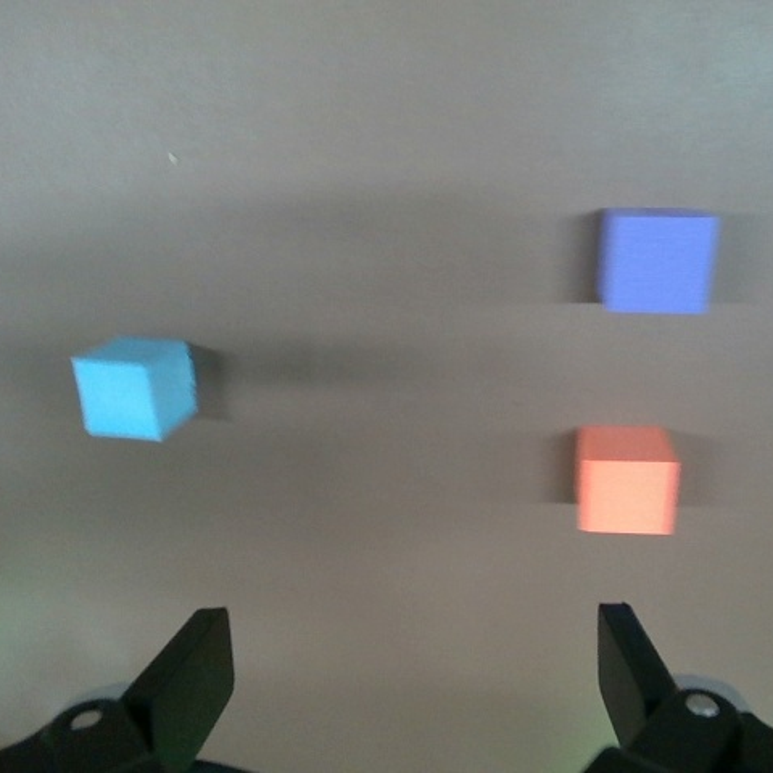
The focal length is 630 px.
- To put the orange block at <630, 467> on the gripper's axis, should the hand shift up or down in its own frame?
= down
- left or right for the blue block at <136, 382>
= left
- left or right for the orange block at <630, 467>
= right
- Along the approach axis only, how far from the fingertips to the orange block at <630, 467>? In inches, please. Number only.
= 10.5
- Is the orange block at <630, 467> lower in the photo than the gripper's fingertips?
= no
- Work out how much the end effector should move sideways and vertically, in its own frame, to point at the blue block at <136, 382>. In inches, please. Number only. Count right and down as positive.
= -8.6, -1.2
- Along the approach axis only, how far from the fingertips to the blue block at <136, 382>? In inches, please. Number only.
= 11.6
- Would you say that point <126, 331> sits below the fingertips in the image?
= no
